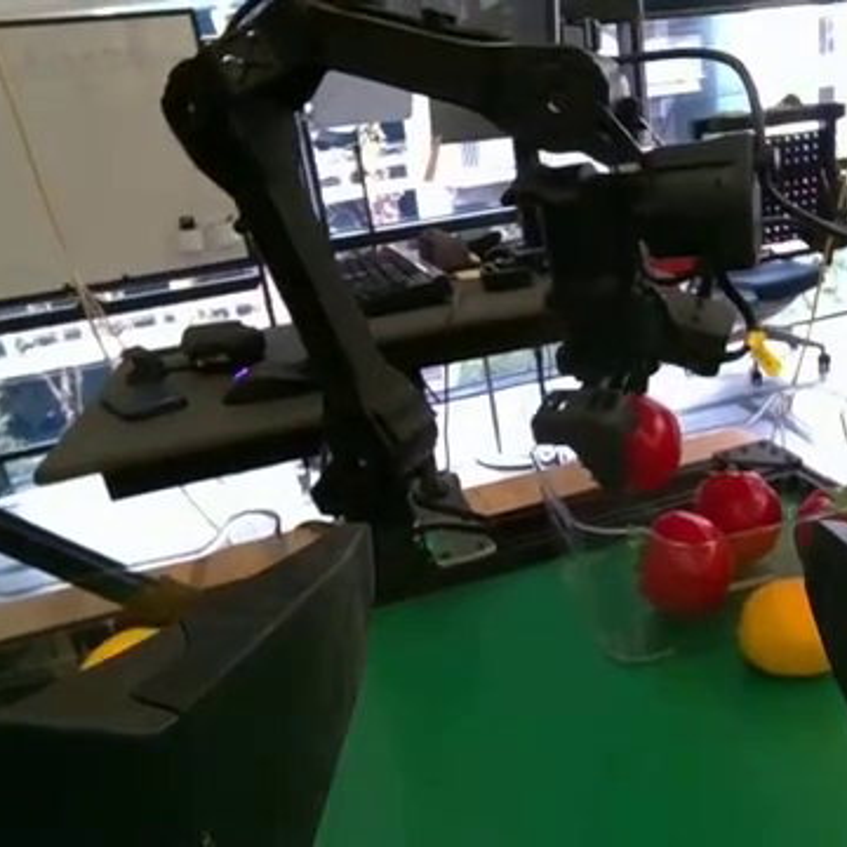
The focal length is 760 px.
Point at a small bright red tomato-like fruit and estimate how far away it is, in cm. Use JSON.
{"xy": [688, 556], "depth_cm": 48.8}
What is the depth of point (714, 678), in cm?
46.9
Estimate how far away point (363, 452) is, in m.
0.55
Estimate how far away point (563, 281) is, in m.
0.47
